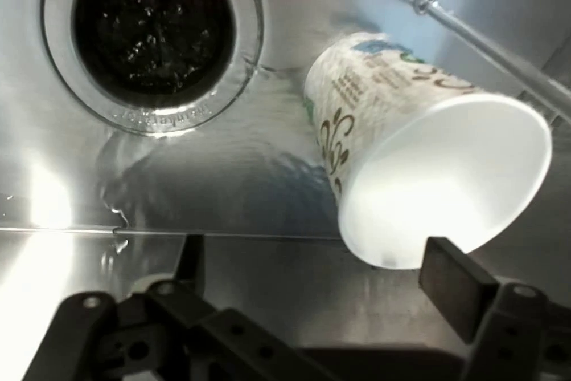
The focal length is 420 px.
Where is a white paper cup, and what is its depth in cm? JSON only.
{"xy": [437, 147], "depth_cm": 16.1}
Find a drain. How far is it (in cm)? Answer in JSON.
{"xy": [153, 43], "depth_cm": 24.5}
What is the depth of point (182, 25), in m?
0.241
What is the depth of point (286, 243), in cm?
33.5
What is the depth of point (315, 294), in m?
0.305
